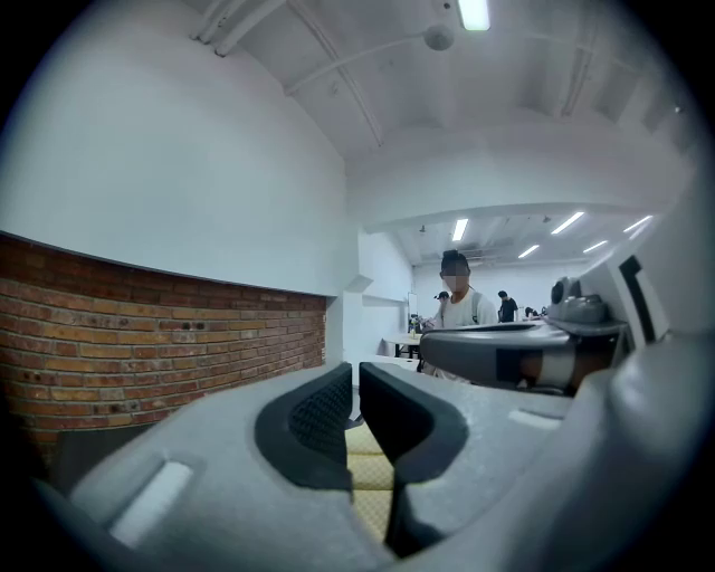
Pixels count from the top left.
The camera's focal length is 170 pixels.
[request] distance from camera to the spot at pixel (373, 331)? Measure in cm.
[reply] 279 centimetres.
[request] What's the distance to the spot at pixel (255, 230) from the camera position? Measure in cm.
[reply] About 81 centimetres.
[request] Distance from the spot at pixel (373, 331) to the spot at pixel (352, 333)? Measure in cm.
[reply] The distance is about 123 centimetres.
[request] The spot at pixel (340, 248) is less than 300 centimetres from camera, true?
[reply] Yes
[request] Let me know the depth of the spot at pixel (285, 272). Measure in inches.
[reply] It's roughly 40 inches from the lens.
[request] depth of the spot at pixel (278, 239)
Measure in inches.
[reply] 38 inches, roughly.
